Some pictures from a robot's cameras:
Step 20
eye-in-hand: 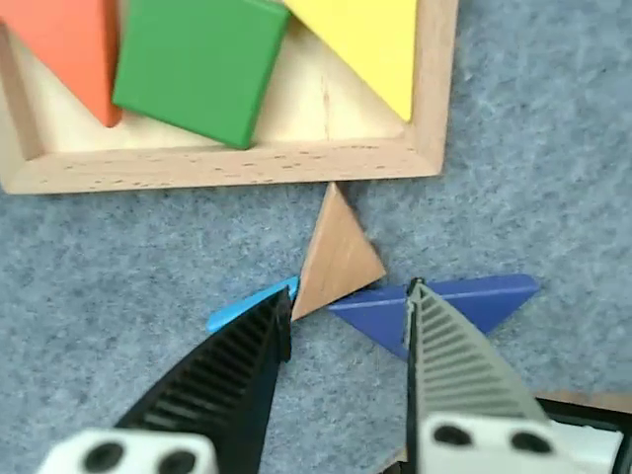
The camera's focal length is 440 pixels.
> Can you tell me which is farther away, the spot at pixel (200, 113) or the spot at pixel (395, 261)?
the spot at pixel (395, 261)
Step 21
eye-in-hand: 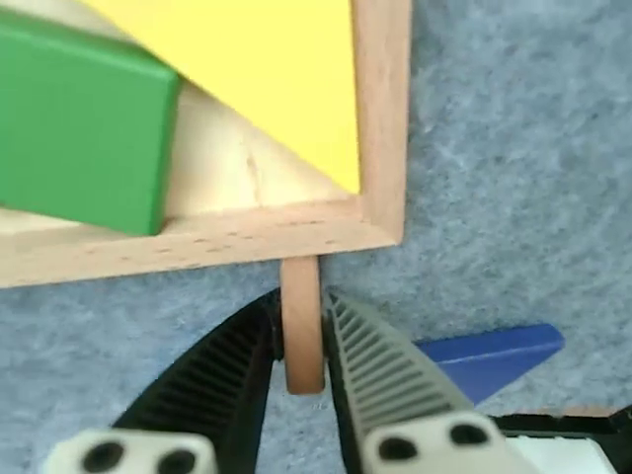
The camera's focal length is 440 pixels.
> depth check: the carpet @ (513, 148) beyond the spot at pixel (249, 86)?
yep
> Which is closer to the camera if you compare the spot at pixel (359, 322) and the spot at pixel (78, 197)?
the spot at pixel (78, 197)
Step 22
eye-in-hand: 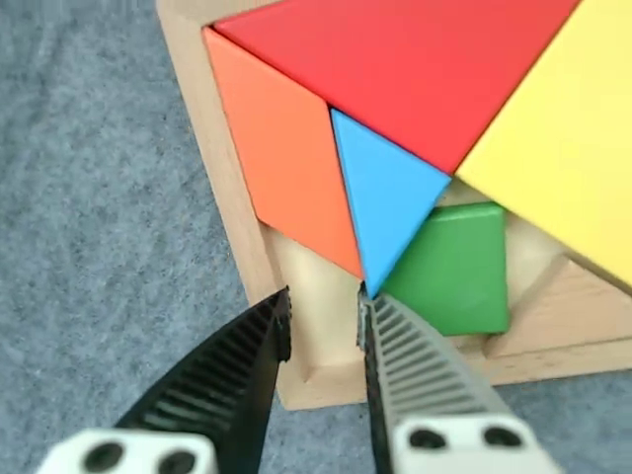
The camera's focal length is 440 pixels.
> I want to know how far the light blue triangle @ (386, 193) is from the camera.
4.3 in
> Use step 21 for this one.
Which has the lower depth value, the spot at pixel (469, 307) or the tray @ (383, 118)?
the tray @ (383, 118)
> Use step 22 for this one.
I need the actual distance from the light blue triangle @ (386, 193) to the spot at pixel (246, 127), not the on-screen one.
1.6 in
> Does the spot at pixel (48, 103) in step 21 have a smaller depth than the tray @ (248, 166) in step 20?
yep
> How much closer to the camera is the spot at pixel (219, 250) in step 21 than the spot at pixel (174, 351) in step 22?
2.0 in
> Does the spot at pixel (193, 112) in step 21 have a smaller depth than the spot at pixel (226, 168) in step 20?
yep
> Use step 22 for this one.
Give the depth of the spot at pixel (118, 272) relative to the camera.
5.6 in
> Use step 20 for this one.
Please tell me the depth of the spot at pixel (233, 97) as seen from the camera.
4.3 in
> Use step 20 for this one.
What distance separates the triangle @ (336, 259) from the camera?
5.3 in
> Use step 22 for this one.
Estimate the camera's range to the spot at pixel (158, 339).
5.8 in
